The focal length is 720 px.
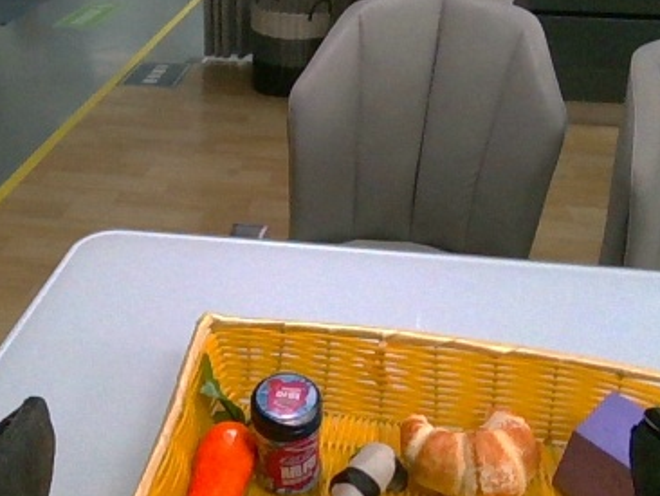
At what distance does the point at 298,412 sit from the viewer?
0.46 metres

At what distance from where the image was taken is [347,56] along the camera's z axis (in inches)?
40.75

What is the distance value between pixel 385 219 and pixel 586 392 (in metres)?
0.60

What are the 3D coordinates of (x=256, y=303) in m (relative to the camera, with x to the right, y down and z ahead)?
(-0.076, 0.058, 0.739)

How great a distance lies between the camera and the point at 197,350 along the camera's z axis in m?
0.53

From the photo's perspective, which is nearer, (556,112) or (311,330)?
(311,330)

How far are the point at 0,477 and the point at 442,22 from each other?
1.04 metres

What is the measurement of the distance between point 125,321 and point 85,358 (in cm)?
6.4

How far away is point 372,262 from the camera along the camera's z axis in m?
0.83

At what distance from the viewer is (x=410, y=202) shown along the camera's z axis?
3.648 ft

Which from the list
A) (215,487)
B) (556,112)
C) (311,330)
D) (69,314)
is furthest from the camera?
(556,112)

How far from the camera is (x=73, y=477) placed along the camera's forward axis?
0.51 meters

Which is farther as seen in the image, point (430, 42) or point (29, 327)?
point (430, 42)

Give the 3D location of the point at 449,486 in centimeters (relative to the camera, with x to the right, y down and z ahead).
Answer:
(8.0, 16.0, 48.4)

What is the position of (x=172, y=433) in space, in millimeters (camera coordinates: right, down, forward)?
(-105, 123, 466)

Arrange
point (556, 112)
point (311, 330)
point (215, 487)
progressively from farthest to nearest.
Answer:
point (556, 112)
point (311, 330)
point (215, 487)

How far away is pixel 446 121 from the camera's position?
1.06 metres

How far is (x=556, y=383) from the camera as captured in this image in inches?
22.08

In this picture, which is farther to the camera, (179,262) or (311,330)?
(179,262)

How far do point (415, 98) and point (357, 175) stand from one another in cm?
13.9

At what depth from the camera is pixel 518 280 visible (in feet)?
2.68

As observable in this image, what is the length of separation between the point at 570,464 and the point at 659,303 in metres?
0.35

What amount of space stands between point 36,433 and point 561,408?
1.734 feet
